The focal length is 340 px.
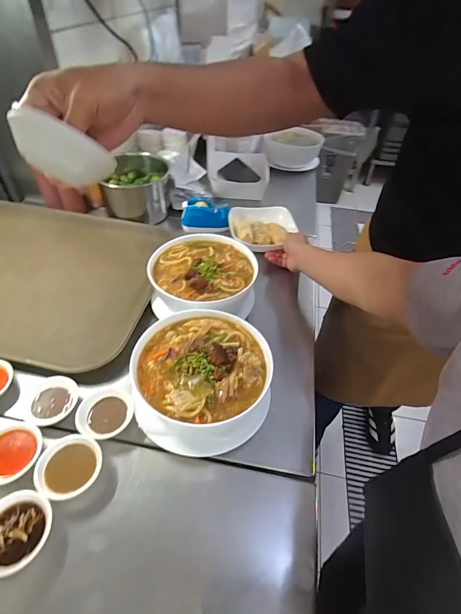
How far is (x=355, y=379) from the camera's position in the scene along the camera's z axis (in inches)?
34.69

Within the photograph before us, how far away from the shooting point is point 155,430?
0.436 m

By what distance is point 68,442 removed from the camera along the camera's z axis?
0.426 meters

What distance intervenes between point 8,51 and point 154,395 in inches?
30.60

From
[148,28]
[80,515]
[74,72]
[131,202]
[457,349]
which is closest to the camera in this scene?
[457,349]

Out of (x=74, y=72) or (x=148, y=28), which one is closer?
(x=74, y=72)

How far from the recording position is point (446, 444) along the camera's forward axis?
23.5 cm

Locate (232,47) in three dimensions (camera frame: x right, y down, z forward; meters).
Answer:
(0.007, -0.871, 1.127)

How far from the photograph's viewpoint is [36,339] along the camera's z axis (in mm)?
557

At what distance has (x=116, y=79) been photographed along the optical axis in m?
0.341

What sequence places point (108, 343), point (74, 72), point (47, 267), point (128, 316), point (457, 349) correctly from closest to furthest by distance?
1. point (457, 349)
2. point (74, 72)
3. point (108, 343)
4. point (128, 316)
5. point (47, 267)

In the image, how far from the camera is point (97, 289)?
66.9 cm

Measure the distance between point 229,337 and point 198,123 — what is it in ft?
0.944

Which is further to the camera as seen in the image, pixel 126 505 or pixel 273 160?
pixel 273 160

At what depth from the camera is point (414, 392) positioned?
884 mm

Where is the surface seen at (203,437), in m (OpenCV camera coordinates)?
(-0.035, 0.169, 0.436)

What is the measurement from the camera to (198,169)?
86.3 centimetres

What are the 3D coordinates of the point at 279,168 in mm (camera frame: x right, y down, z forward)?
(157, -446, 1084)

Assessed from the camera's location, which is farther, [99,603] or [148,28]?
[148,28]

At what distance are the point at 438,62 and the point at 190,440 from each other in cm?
66.9

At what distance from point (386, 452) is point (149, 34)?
1.654m

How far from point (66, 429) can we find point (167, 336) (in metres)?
0.183

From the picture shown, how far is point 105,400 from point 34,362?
13.4cm
